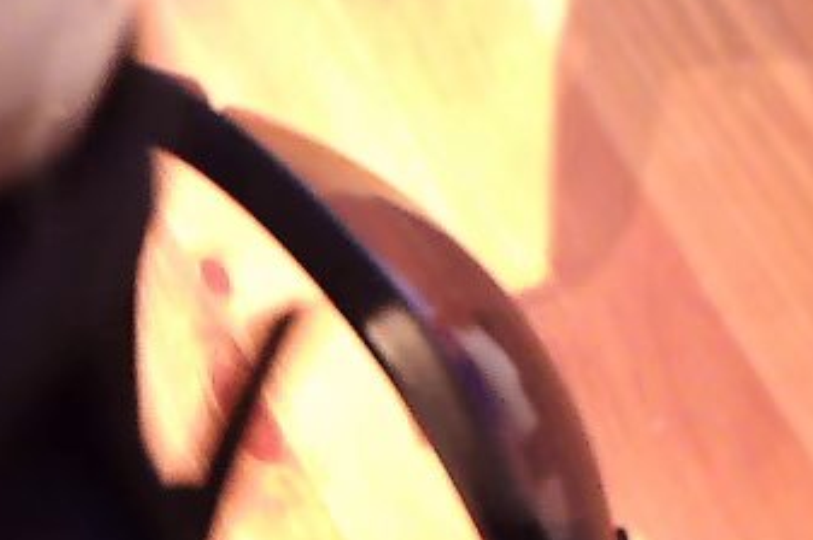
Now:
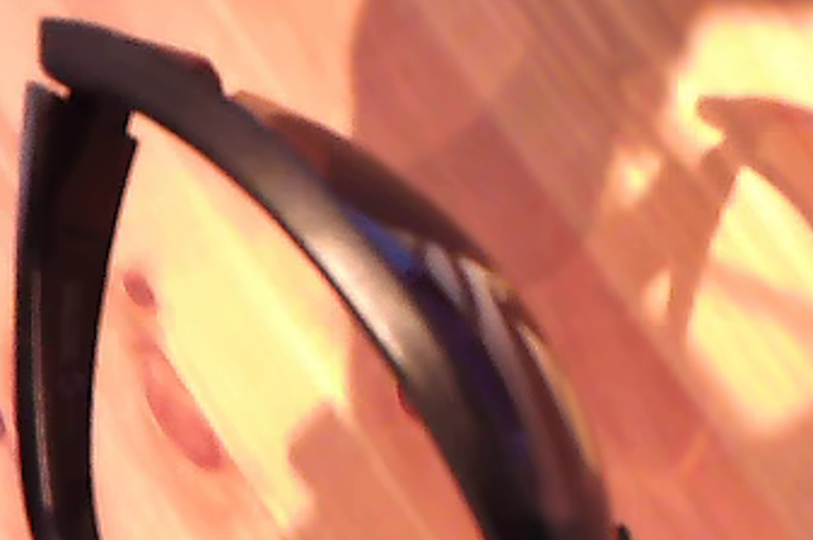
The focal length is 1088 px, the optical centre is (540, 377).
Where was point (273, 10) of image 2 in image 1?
[383, 3]
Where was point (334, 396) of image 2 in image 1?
hidden
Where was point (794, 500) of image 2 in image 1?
out of view
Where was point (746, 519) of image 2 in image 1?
out of view
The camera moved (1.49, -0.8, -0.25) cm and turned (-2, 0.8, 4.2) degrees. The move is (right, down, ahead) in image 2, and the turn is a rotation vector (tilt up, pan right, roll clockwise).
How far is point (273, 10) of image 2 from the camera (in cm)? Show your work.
Same point in image 1: (383, 3)
Lens distortion: small
With the camera's turn undone = (383, 3) rotated by (2, -0.8, -4.2) degrees = (337, -28)
Parallax in x = 337 − 273 = 64 px
Pixels from centre = 337 − 540 = -203 px
Depth = (focal length × move right − pixels from centre × move ahead) ÷ parallax = (1088 × 1.49 − (-203) × (-0.25)) ÷ 64 = (1621.12 − 50.75) ÷ 64 = 1570.37 ÷ 64 = 24.5 cm
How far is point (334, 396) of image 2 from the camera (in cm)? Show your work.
Same point in image 1: hidden, so can't triangulate
Depth by eye ≈ 28.3 cm
